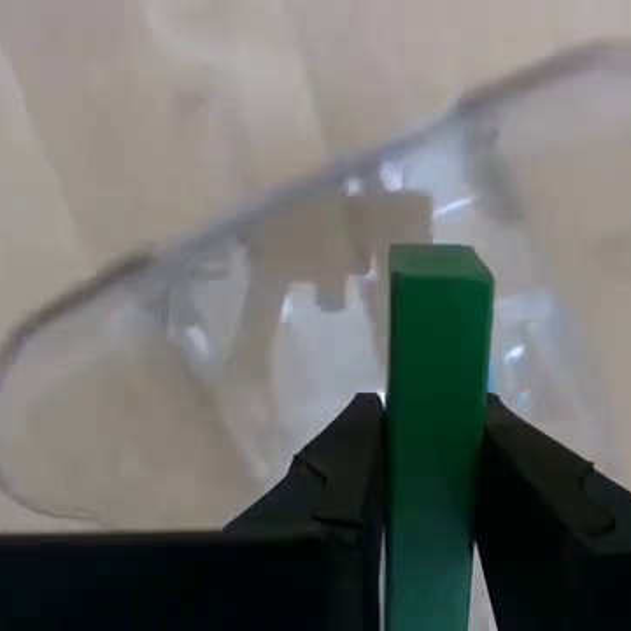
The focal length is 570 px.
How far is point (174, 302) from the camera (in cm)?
21.5
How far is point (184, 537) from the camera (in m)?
0.035
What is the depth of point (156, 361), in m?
0.220
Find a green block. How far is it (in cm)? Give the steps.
Location: (437, 351)
Endpoints: (385, 437), (480, 438)
Span in pixels = √((480 - 385)² + (438 - 437)²) = 95 px
Real span ≈ 1.4 cm
Distance = focal length · real span / span in pixels = 570 · 1.4 / 95 = 8.4 cm
